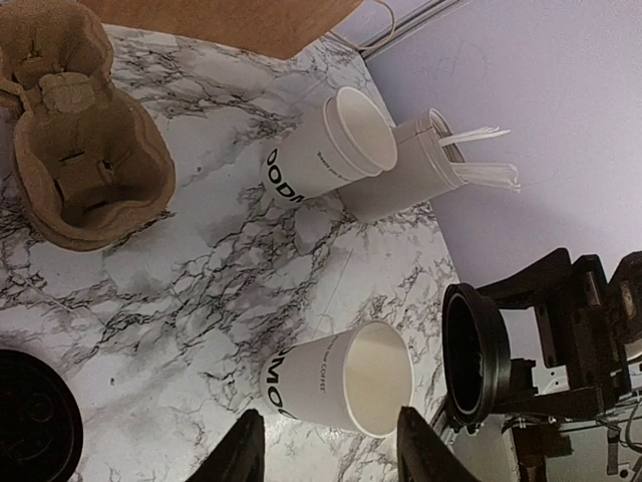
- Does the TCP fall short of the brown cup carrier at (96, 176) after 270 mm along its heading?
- nope
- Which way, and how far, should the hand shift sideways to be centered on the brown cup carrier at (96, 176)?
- 0.173 m left
